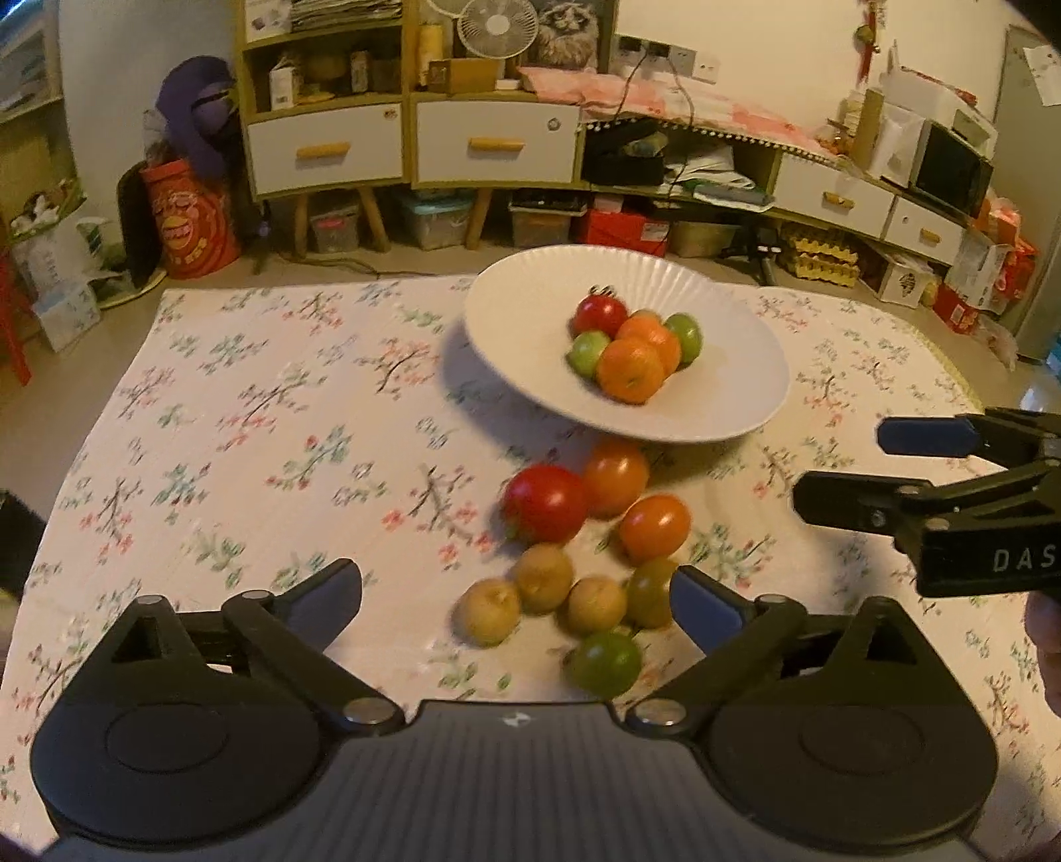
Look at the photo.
Query: If a printed copy of the photo were rotated by 180 degrees twice, where would the floral cloth @ (274,435) be, left or right?
Result: Left.
Query: Is it false that the floral cloth @ (274,435) sits right of the photo's centre?
Result: Yes.
